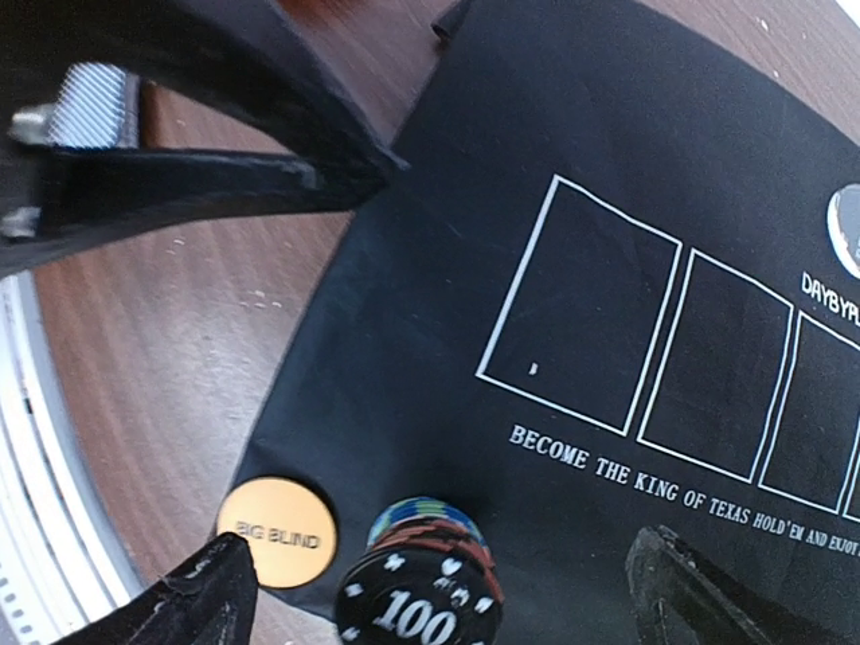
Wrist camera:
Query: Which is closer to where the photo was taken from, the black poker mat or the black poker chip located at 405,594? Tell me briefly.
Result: It looks like the black poker chip is nearer.
